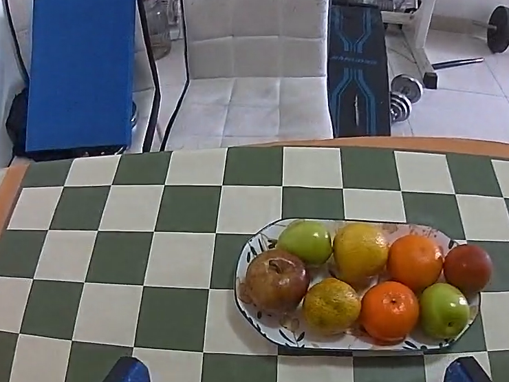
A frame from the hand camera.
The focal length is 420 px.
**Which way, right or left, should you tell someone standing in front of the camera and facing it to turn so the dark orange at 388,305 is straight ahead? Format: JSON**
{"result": "left"}

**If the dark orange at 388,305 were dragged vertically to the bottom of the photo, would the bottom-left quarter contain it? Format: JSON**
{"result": "no"}

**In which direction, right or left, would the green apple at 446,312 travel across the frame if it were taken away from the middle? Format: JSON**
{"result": "right"}

